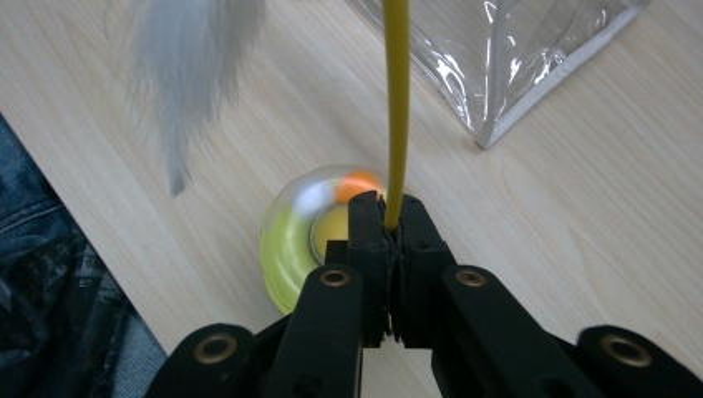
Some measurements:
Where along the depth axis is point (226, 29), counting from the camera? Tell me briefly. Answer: The distance between the lens and point (226, 29) is 0.259 m.
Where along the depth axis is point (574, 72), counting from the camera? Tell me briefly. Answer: The distance between the lens and point (574, 72) is 0.267 m.
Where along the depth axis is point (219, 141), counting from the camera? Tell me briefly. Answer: The distance between the lens and point (219, 141) is 0.247 m.
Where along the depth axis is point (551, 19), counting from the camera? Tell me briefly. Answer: The distance between the lens and point (551, 19) is 0.267 m.
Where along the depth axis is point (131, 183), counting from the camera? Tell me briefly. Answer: The distance between the lens and point (131, 183) is 0.240 m.
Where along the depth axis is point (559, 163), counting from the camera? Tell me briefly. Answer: The distance between the lens and point (559, 163) is 0.256 m.
